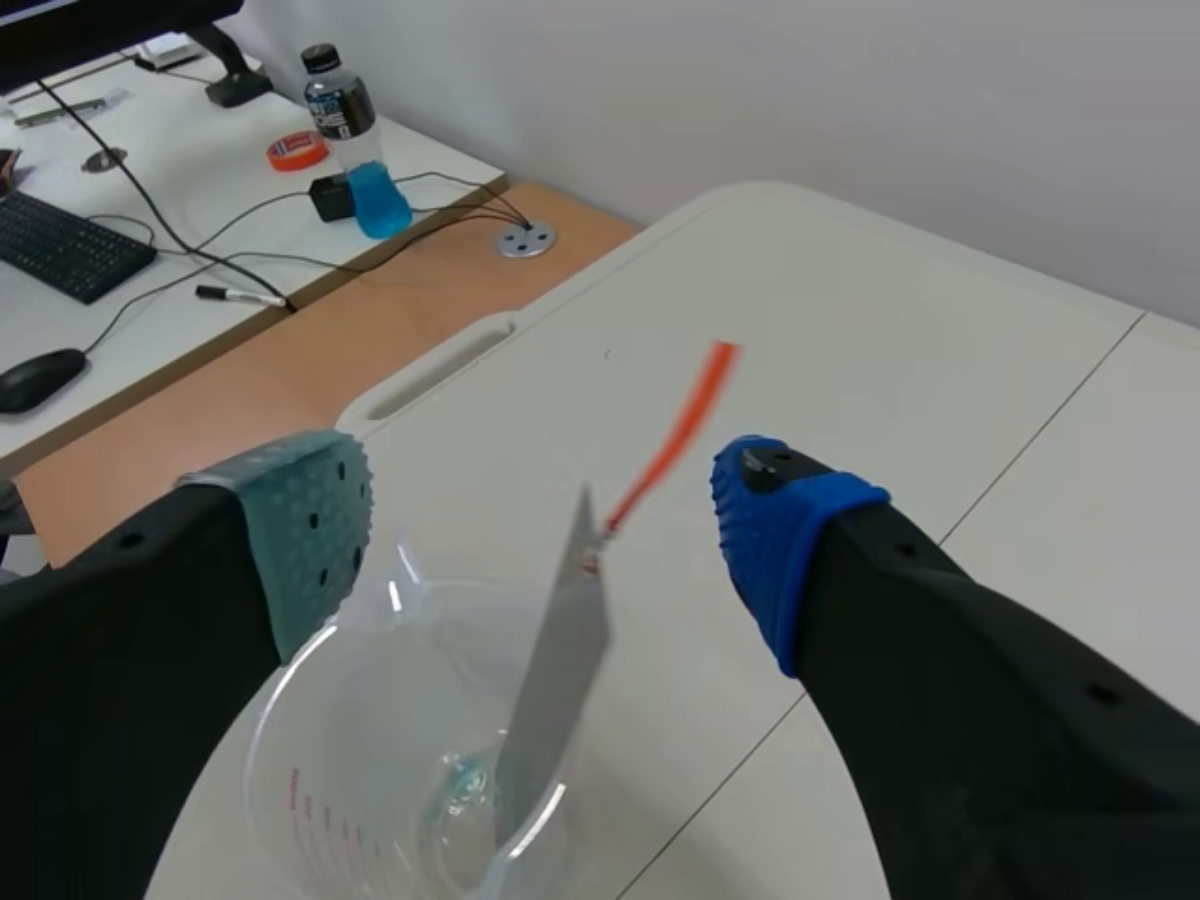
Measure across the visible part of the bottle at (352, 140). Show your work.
Actual size ≈ 5.9 cm
Edge pixels: (332, 149), (379, 129)
Size in the image = √((379 − 332)² + (149 − 129)²) = 51 px
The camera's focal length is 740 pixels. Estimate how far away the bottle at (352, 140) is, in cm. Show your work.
Depth = focal length × actual size / size in the image = 740 × 5.9 / 51 = 85.6 cm
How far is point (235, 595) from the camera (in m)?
0.101
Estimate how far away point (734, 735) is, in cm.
27.3
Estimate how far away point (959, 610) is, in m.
0.080
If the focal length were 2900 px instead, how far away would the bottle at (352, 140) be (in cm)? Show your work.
Depth = focal length × actual size / size in the image = 2900 × 5.9 / 51 = 335.5 cm
